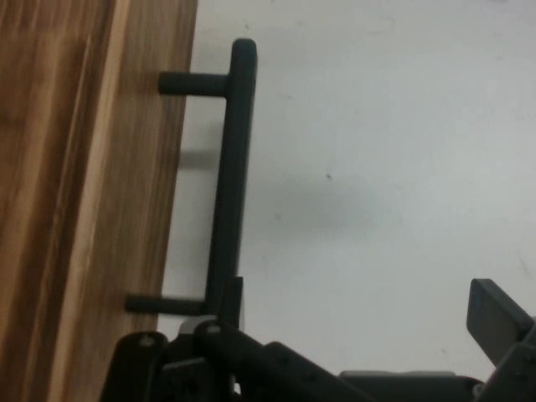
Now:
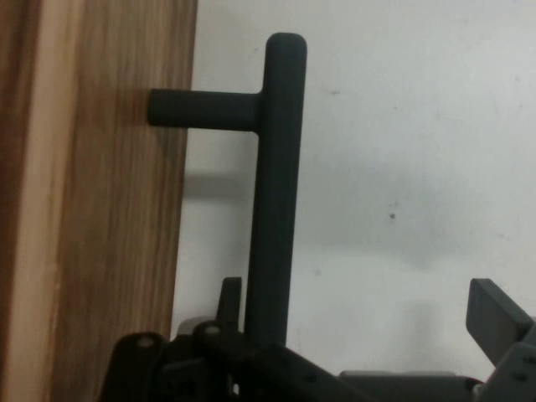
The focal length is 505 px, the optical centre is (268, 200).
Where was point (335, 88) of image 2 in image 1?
[291, 92]
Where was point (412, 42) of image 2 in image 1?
[343, 63]
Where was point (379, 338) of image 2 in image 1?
[322, 263]
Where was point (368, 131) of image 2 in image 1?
[314, 120]
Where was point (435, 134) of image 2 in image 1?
[360, 122]
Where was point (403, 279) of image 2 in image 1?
[339, 220]
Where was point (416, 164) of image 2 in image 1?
[347, 141]
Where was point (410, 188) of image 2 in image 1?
[343, 157]
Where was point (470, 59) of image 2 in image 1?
[382, 73]
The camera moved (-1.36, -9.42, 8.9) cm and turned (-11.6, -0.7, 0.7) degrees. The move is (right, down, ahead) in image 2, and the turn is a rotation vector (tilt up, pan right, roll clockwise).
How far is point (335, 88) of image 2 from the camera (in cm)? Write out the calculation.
Same point in image 1: (291, 92)
Lens distortion: small
With the camera's turn undone = (291, 92) rotated by (11.6, 0.7, -0.7) degrees = (297, -22)
Shift in y = -22 - 88 = -110 px
Pixels from centre = -22 - 200 = -222 px
Depth = (focal length * move down - pixels from centre * move ahead) / shift = (505 * (-9.42) - (-222) * 8.9) / (-110) = (-4757.1 - (-1975.8)) / (-110) = -2781.3 / (-110) = 25.3 cm
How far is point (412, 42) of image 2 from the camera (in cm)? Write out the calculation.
Same point in image 1: (343, 63)
Lens distortion: small
With the camera's turn undone = (343, 63) rotated by (11.6, 0.7, -0.7) degrees = (353, -56)
Shift in y = -56 - 42 = -98 px
Pixels from centre = -56 - 200 = -256 px
Depth = (focal length * move down - pixels from centre * move ahead) / shift = (505 * (-9.42) - (-256) * 8.9) / (-98) = (-4757.1 - (-2278.4)) / (-98) = -2478.7 / (-98) = 25.3 cm
